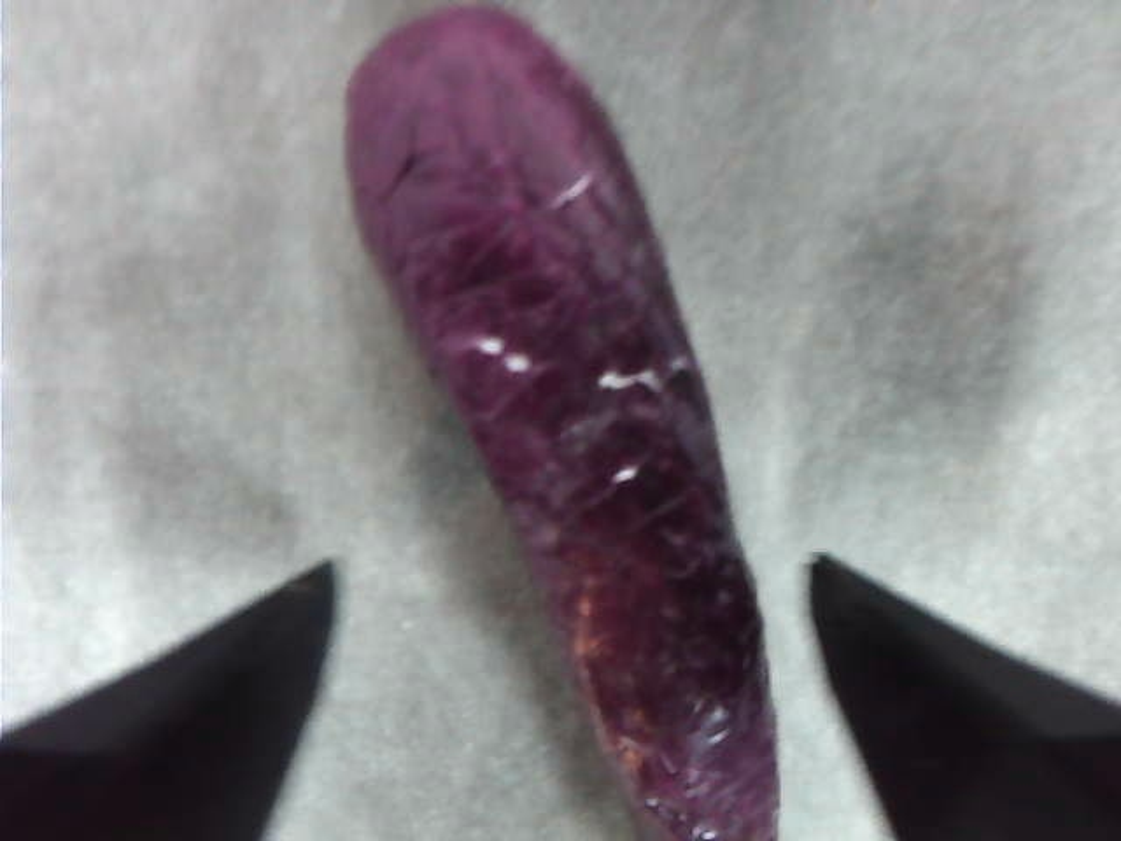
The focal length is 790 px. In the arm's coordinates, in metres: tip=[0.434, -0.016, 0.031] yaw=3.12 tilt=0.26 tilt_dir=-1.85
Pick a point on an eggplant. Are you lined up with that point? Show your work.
Eggplant: pixel (542, 423)
Spot straight below the gripper: (573, 582)
Error right in the image ≈ -0.006 m
Error up in the image ≈ 0.029 m
Image right, in the arm's axes = (cos(yaw), sin(yaw)) = (cos(3.12), sin(3.12)) = (-1.000, 0.022)
Image up, in the arm's axes = (-sin(yaw), cos(yaw)) = (-0.022, -1.000)
Move = error right · image right + error up · image up = -0.006 · (-1.000, 0.022) + 0.029 · (-0.022, -1.000) = (0.005, -0.029) m
Goal = tip + move = (0.434, -0.016) + (0.005, -0.029) = (0.439, -0.045) m
Distance to move = √(0.005² + (-0.029)²) = 0.029 m
Lined up (within 0.02 m)? 0.029 ≥ 0.02, so no
